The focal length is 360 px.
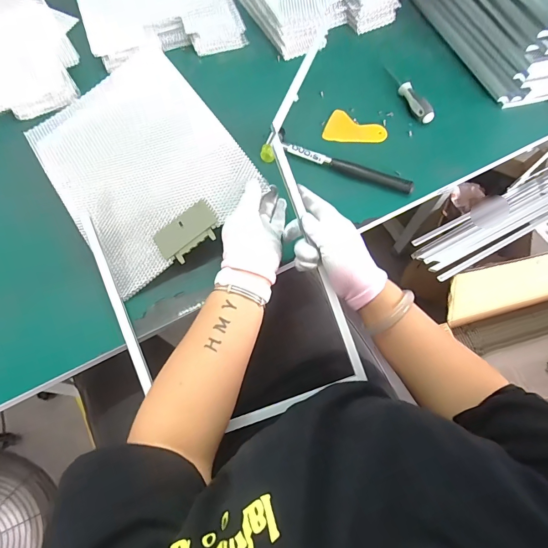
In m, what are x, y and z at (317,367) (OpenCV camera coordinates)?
(0.069, 0.147, 0.569)

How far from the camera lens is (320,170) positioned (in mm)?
592

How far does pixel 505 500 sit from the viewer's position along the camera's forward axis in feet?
0.757

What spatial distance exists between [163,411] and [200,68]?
0.602m

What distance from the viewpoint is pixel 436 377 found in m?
0.431

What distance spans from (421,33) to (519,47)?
0.679 feet

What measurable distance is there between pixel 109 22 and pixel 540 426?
33.26 inches

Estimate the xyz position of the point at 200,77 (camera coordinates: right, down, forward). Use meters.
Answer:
(-0.133, -0.355, 0.656)

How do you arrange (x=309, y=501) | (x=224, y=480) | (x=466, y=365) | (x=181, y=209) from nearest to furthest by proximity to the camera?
1. (x=309, y=501)
2. (x=224, y=480)
3. (x=466, y=365)
4. (x=181, y=209)

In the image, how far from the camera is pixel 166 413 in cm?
34.7

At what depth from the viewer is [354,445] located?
0.297 meters

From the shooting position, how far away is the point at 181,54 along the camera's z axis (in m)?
0.679

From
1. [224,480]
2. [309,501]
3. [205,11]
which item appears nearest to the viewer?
[309,501]

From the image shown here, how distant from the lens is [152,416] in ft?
1.147

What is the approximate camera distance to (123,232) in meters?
0.499

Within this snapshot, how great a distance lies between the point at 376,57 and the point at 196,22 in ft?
1.112

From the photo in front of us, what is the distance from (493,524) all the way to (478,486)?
26mm

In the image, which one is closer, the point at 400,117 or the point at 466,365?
the point at 466,365

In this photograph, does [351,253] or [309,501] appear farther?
[351,253]

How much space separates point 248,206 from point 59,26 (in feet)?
1.601

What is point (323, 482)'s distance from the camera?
263mm

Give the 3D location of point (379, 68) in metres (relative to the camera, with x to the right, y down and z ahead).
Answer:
(0.196, -0.384, 0.678)
